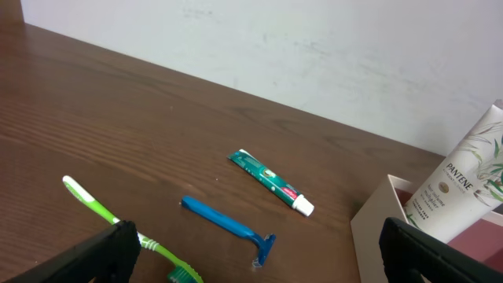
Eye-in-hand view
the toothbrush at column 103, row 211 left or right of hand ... left
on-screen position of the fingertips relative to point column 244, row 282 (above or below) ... above
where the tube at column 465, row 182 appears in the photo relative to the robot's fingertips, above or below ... above
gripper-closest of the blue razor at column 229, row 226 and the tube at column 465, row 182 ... the blue razor
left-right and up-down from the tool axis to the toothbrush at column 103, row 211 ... left 6.1 inches, down 4.2 inches
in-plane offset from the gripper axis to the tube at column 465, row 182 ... right 7.7 inches, down 2.5 inches
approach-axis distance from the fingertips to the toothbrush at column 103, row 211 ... 5.2 inches
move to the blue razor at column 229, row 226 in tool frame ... left 1.0 inches, down 5.3 inches, forward 5.5 inches
